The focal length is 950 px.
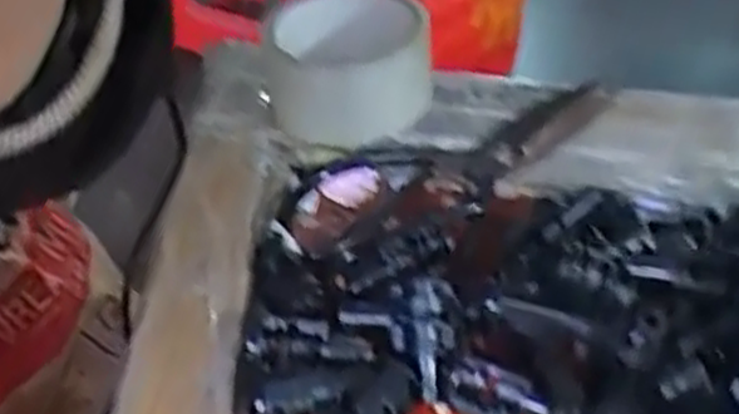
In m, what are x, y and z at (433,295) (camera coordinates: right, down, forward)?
(0.027, 0.037, 0.396)

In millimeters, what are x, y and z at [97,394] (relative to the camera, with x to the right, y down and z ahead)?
(-277, 191, 949)

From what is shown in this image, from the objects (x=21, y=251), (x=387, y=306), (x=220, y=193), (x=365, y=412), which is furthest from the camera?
(x=21, y=251)

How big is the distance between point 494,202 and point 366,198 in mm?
69

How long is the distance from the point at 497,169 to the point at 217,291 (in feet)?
0.569

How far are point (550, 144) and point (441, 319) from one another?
0.161 m

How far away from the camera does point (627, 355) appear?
0.396 m

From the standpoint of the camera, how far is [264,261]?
436 mm

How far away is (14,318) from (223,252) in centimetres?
43.6

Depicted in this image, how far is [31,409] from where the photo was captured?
0.867 metres

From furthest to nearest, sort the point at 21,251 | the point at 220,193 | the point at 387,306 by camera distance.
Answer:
the point at 21,251 → the point at 220,193 → the point at 387,306

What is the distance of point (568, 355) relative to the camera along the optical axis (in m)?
0.407

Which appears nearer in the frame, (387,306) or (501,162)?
(387,306)

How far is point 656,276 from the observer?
1.403 feet

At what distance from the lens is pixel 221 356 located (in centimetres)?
39.0

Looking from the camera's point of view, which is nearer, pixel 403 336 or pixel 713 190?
pixel 403 336

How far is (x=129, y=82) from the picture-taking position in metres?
0.218

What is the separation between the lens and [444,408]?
0.400 m

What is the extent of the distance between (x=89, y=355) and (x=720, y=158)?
639 mm

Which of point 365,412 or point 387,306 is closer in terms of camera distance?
point 365,412

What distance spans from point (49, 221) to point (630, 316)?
1.935 feet

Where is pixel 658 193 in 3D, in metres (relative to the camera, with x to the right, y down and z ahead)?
(0.153, -0.007, 0.510)

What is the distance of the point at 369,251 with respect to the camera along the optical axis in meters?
0.454
